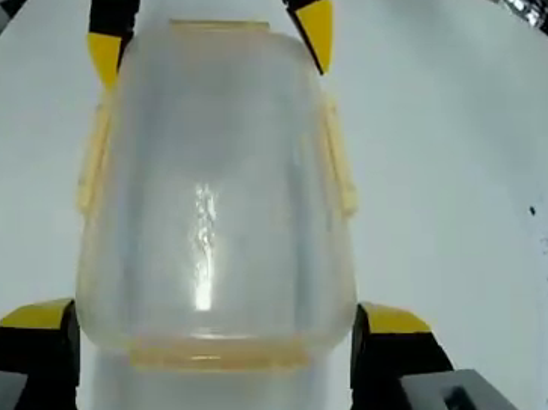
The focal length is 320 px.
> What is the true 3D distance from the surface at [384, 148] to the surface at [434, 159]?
~5.3 cm
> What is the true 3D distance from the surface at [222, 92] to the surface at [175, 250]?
~9.9 cm
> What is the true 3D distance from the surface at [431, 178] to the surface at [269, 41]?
~17.0 cm
